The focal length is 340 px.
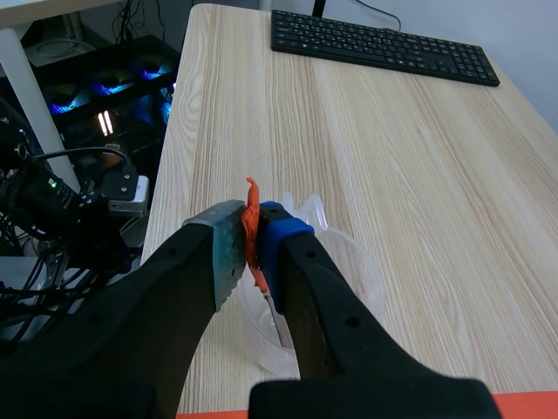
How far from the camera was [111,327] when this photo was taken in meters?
0.062

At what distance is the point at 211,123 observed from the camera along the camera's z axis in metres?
0.416

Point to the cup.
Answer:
(353,271)

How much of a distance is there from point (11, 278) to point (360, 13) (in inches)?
34.08

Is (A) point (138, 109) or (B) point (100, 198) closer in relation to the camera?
(B) point (100, 198)

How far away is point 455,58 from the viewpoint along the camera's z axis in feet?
2.000

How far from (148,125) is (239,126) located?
73.6cm

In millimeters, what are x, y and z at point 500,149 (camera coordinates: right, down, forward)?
(311, -83, 485)

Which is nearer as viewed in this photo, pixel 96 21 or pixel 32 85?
pixel 32 85

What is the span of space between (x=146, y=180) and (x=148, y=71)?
629 millimetres

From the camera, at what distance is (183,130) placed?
1.312ft

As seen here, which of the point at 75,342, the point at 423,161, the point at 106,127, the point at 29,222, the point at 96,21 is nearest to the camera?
the point at 75,342

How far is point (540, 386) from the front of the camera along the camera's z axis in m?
0.284

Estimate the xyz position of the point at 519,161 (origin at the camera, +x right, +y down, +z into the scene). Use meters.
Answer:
(0.332, -0.066, 0.476)

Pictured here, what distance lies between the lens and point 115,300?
6.8cm

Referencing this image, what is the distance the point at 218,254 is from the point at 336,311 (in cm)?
4.7

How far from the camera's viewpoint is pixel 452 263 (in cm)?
34.8

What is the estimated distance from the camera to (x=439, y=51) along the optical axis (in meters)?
0.616
